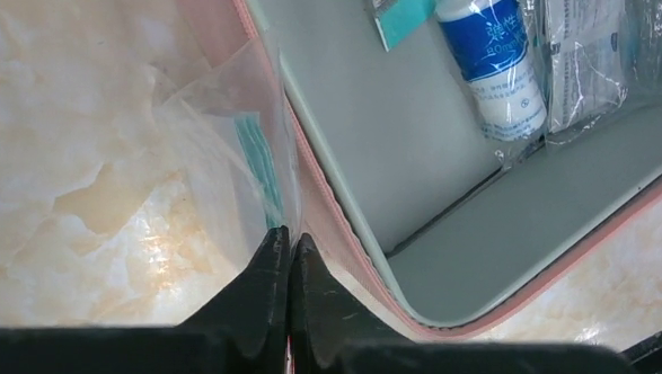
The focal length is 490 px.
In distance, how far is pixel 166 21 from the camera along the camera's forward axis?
8.11 inches

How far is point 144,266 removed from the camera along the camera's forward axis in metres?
0.23

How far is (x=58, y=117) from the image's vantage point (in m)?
0.20

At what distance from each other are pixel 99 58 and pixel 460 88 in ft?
0.60

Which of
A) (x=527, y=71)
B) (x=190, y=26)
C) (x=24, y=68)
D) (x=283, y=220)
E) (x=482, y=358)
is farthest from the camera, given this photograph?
(x=527, y=71)

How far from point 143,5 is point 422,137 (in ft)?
0.51

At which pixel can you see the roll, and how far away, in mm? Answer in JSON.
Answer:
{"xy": [496, 59], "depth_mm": 240}

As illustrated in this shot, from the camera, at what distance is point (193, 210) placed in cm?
23.2

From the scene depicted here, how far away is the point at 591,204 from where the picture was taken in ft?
0.81

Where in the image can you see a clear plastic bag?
[226, 132]

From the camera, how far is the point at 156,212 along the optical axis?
224mm

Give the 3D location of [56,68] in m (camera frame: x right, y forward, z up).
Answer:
(-0.114, 0.192, 0.049)

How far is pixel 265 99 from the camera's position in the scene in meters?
0.15

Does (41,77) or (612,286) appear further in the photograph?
(612,286)

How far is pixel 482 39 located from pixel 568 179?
0.301 feet

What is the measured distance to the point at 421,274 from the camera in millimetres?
253

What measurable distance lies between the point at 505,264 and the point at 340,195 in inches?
4.20

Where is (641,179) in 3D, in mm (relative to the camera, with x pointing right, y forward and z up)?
(149, 247, 4)

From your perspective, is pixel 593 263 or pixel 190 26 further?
pixel 593 263
